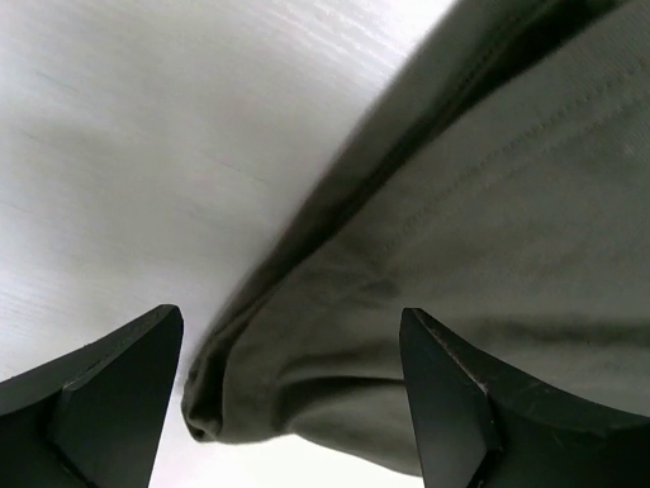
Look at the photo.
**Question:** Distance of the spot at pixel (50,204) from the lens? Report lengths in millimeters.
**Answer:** 149 mm.

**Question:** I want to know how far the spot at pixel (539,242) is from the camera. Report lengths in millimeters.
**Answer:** 163 mm.

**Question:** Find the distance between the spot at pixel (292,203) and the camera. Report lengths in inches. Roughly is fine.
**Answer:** 6 in.

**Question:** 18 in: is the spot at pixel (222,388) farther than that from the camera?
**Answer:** No.

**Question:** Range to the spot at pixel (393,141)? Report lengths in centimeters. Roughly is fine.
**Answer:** 14 cm.

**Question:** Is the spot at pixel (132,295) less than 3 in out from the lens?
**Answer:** No.

